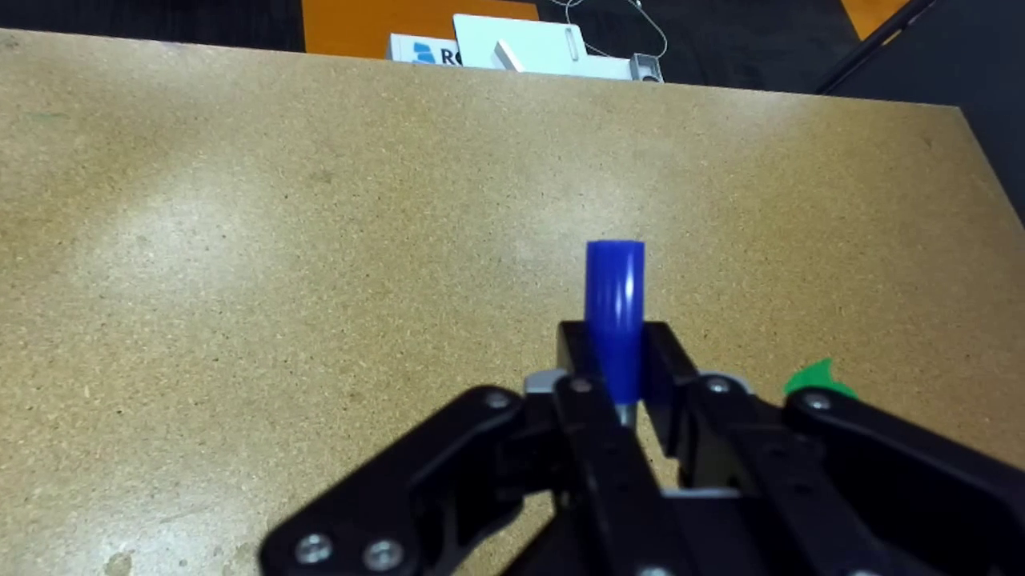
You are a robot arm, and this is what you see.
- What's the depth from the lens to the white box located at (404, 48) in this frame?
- about 73.5 cm
